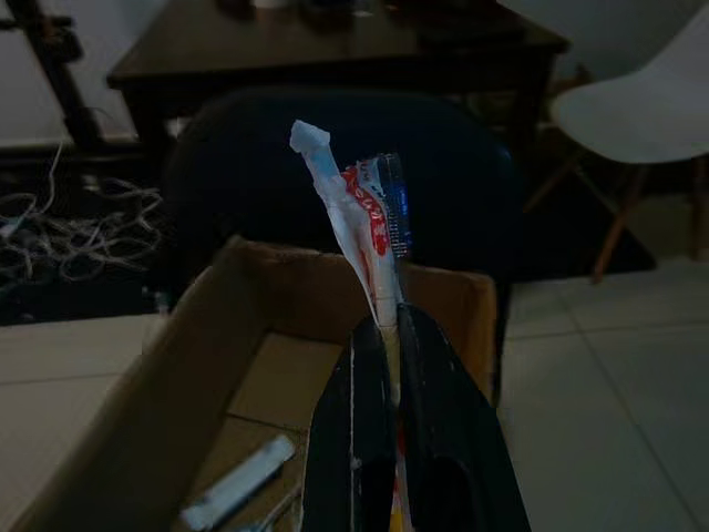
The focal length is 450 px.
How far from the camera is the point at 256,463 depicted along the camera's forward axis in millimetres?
476

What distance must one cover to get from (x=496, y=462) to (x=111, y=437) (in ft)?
1.24

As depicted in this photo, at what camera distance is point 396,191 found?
119 millimetres

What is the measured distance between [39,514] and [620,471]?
3.109 ft

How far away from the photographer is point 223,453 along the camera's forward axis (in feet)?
1.65

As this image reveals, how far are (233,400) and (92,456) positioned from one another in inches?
8.65

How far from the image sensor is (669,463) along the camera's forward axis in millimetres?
868

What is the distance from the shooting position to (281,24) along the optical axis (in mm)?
816

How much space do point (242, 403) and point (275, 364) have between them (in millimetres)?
67

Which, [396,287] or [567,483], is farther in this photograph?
[567,483]

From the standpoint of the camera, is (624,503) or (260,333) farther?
(624,503)

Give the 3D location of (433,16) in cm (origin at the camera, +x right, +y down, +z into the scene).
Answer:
(14.5, -45.3, 82.5)

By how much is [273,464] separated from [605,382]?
83.3cm

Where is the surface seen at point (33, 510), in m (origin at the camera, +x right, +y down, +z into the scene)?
(-0.212, 0.164, 0.296)

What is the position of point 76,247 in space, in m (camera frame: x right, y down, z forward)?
(-0.875, -0.042, 1.402)

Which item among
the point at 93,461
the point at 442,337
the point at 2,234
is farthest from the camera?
the point at 2,234

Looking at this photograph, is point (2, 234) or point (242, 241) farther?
point (2, 234)

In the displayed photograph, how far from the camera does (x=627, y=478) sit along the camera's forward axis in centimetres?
85.2

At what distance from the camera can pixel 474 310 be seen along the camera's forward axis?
0.49 meters

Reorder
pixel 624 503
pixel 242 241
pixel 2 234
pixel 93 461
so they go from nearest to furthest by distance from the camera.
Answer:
pixel 93 461
pixel 242 241
pixel 624 503
pixel 2 234

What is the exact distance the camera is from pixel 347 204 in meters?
0.11

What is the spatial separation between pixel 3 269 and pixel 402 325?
1.63 metres

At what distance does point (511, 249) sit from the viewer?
47.4 centimetres
